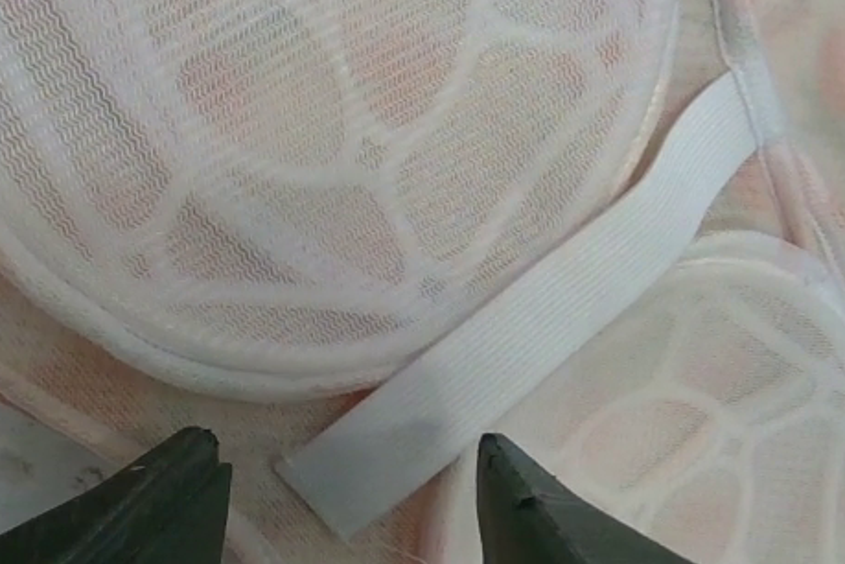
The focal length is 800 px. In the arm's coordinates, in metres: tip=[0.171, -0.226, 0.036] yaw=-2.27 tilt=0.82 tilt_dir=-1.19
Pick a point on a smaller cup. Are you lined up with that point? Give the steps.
Smaller cup: pixel (722, 423)
Spot straight below the gripper: (294, 414)
Gap right in the image ≈ 0.124 m
Gap up in the image ≈ -0.014 m
Image right, in the arm's axes = (cos(yaw), sin(yaw)) = (cos(-2.27), sin(-2.27)) = (-0.644, -0.765)
Image up, in the arm's axes = (-sin(yaw), cos(yaw)) = (0.765, -0.644)
Move = gap right × image right + gap up × image up = 0.124 × (-0.644, -0.765) + (-0.014) × (0.765, -0.644) = (-0.091, -0.086) m
New position = tip + move = (0.171, -0.226) + (-0.091, -0.086) = (0.080, -0.312) m
Length of the move = √((-0.091)² + (-0.086)²) = 0.125 m
Lined up (within 0.02 m)? 0.125 ≥ 0.02, so no
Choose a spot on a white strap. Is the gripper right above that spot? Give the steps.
White strap: pixel (556, 319)
Spot straight below the gripper: (294, 414)
Gap right in the image ≈ 0.063 m
Gap up in the image ≈ 0.018 m
Image right, in the arm's axes = (cos(yaw), sin(yaw)) = (cos(-2.27), sin(-2.27)) = (-0.644, -0.765)
Image up, in the arm's axes = (-sin(yaw), cos(yaw)) = (0.765, -0.644)
Move = gap right × image right + gap up × image up = 0.063 × (-0.644, -0.765) + 0.018 × (0.765, -0.644) = (-0.027, -0.060) m
New position = tip + move = (0.171, -0.226) + (-0.027, -0.060) = (0.144, -0.286) m
Length of the move = √((-0.027)² + (-0.060)²) = 0.066 m
Lined up (within 0.02 m)? 0.066 ≥ 0.02, so no
